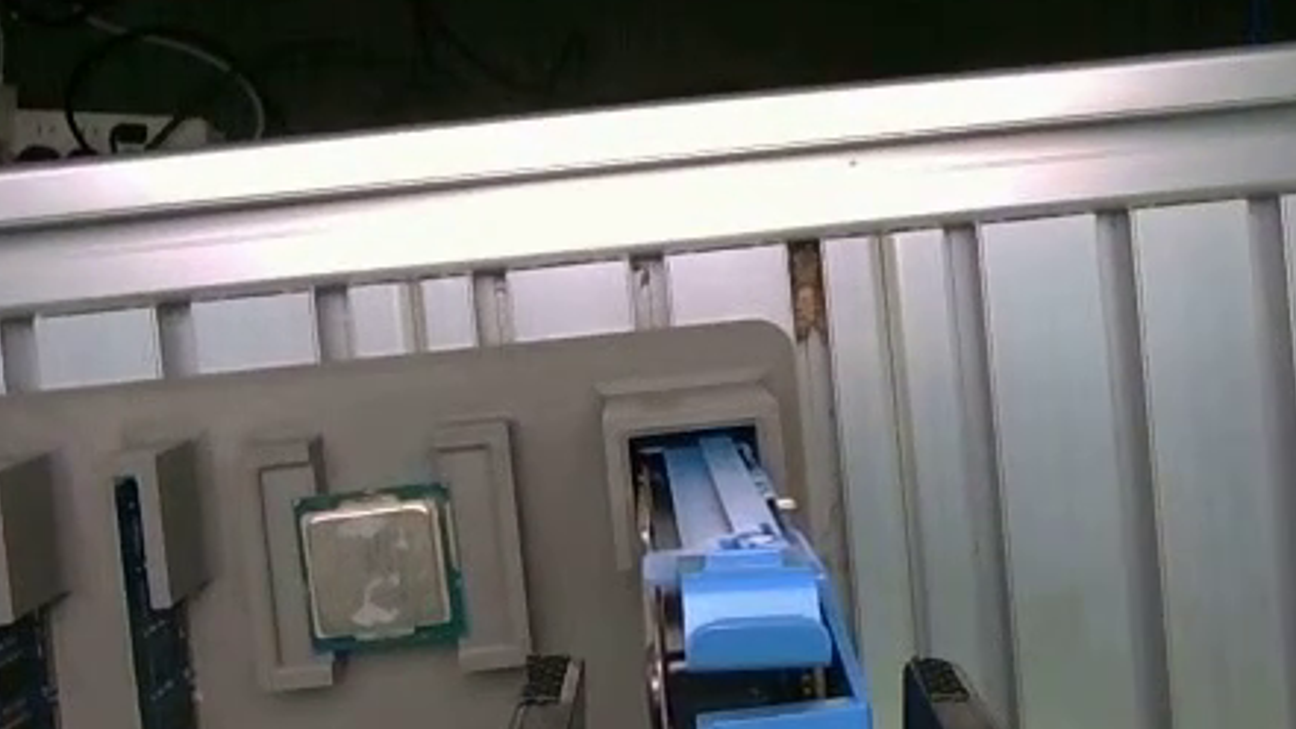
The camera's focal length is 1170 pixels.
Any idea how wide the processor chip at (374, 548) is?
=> about 3.4 cm
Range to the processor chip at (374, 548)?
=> about 27.1 cm
